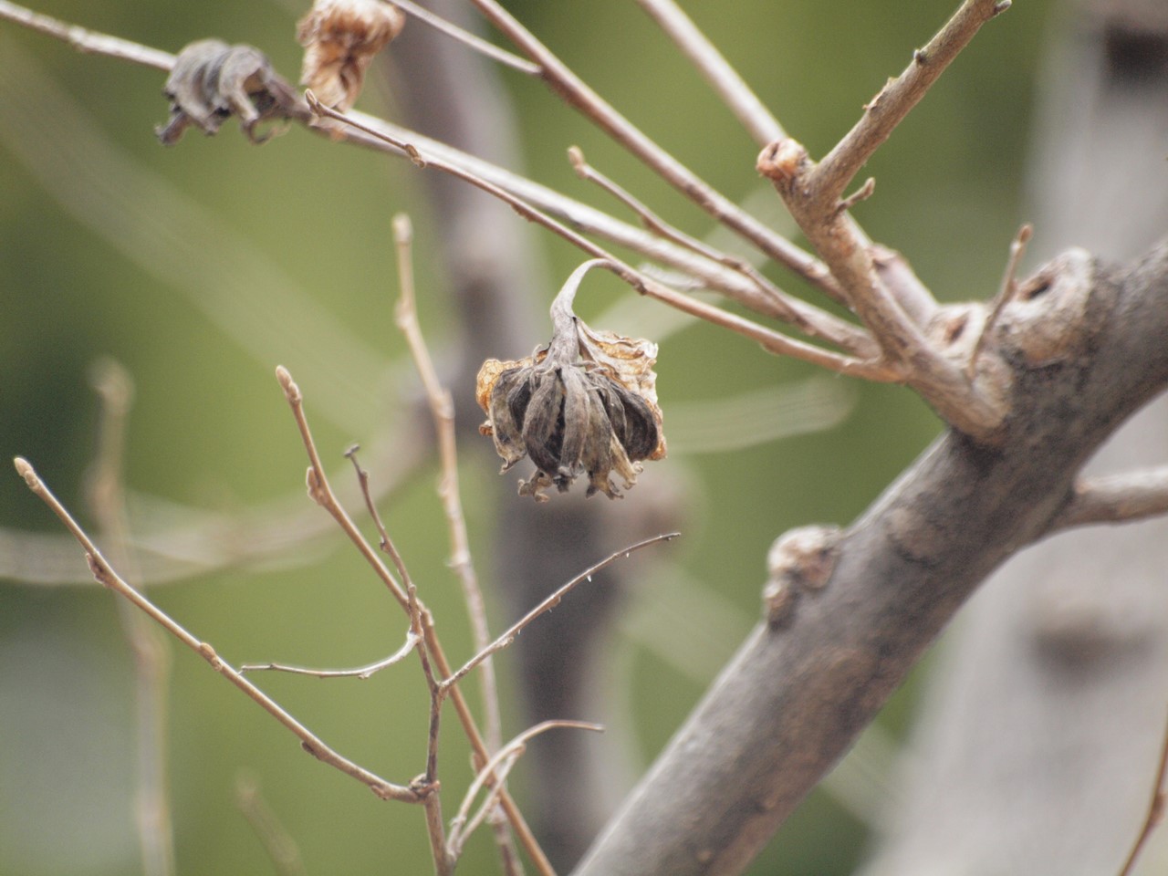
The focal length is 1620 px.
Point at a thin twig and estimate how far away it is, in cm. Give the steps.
Position in the image: (641, 279)
Opposite edges: (309, 97), (898, 378)
Apparent size = √((898 − 309)² + (378 − 97)²) = 653 px
True size ≈ 9.1 cm
Distance = focal length × true size / apparent size = 1620 × 9.1 / 653 = 22.6 cm
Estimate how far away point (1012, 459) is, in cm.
24.8
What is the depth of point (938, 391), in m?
0.24
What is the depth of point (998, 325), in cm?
24.9
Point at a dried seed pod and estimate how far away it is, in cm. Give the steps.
Position in the image: (575, 404)
Opposite edges: (577, 269), (589, 493)
Apparent size = √((589 − 577)² + (493 − 269)²) = 224 px
True size ≈ 2.8 cm
Distance = focal length × true size / apparent size = 1620 × 2.8 / 224 = 20.2 cm
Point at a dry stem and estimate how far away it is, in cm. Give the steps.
Position in the image: (205, 650)
Opposite edges: (13, 460), (420, 800)
Apparent size = √((420 − 13)² + (800 − 460)²) = 530 px
True size ≈ 7.4 cm
Distance = focal length × true size / apparent size = 1620 × 7.4 / 530 = 22.6 cm
